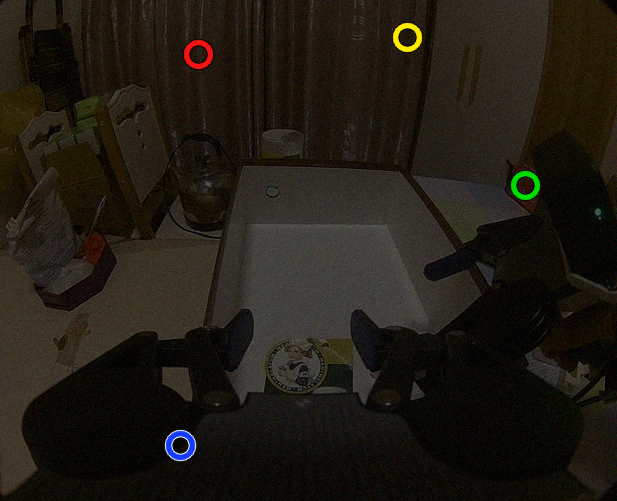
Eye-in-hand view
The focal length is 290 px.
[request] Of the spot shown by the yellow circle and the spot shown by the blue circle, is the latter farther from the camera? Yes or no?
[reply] No.
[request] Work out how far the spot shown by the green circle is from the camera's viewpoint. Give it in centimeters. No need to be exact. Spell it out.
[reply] Fifty-five centimetres.
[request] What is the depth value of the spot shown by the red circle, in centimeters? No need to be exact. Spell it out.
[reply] One hundred ten centimetres.
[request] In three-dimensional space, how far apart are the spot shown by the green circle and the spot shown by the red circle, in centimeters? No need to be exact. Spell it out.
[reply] One hundred forty-two centimetres.
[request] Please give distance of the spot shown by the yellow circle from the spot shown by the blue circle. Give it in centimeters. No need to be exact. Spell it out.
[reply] One hundred fifty-eight centimetres.
